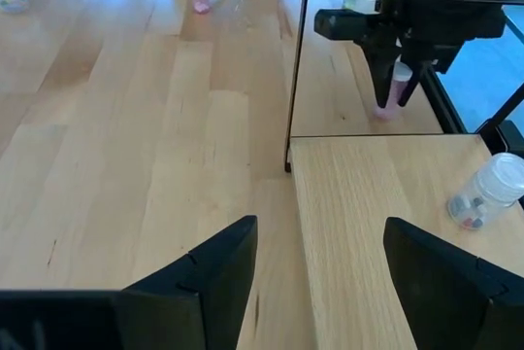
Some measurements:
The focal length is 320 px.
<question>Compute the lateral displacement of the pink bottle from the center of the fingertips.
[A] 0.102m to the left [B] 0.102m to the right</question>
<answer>B</answer>
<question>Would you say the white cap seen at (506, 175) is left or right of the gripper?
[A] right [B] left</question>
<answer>A</answer>
